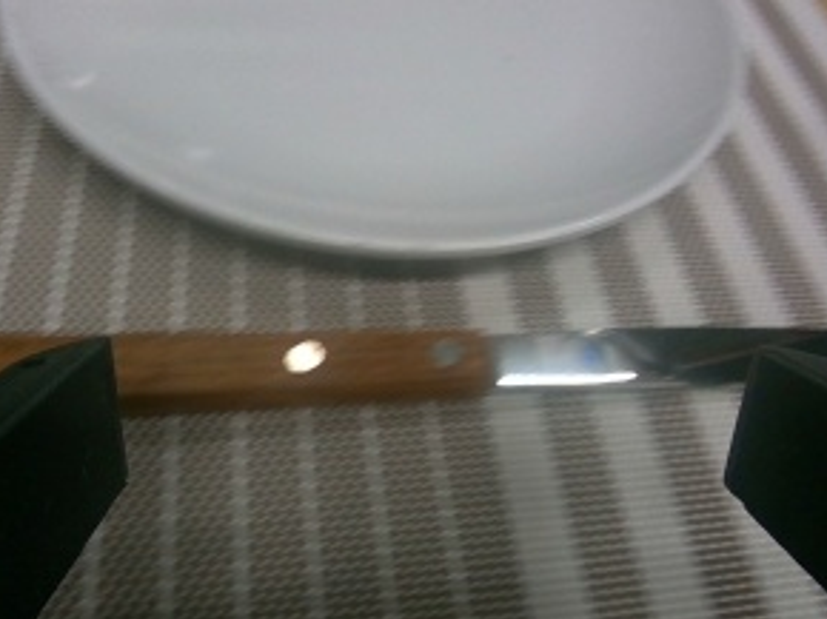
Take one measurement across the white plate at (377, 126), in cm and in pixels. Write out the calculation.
Physical span ≈ 15.4 cm
Opposite edges: (61, 128), (725, 128)
Span in pixels = 725 - 61 = 664 px
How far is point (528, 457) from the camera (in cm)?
12.4
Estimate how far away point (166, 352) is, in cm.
11.5
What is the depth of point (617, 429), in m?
0.129
